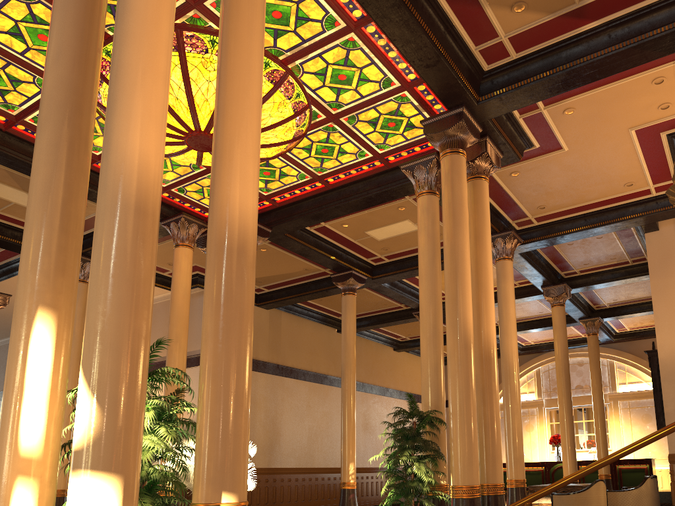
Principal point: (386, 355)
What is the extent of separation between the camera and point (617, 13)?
21.6 feet

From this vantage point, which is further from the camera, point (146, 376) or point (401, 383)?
point (401, 383)

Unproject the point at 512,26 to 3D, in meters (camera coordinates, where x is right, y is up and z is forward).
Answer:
(1.47, 3.87, 6.73)

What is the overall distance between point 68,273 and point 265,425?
12775 mm

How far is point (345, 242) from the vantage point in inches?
508

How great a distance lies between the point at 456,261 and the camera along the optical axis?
7.49 m

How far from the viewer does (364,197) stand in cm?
1018

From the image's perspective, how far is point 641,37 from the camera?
661 centimetres

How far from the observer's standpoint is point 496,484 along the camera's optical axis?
7.59m

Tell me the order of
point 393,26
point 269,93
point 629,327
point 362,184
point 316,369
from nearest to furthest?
point 393,26 → point 269,93 → point 362,184 → point 316,369 → point 629,327

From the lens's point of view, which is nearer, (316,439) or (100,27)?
(100,27)

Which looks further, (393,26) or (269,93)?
(269,93)

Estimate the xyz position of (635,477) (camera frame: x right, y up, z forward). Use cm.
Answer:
(835, -402, 1883)

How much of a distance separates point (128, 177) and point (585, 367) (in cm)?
2203

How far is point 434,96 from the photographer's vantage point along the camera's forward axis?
26.0 ft

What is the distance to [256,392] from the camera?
1608cm

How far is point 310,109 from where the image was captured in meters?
7.97

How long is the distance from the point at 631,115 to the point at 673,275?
428cm

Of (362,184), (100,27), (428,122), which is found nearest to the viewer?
(100,27)

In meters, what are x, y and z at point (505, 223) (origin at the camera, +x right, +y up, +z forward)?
(2.52, 2.75, 11.94)

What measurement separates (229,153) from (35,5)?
421 cm

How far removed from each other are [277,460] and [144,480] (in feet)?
42.3

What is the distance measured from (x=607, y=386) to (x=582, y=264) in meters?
9.42
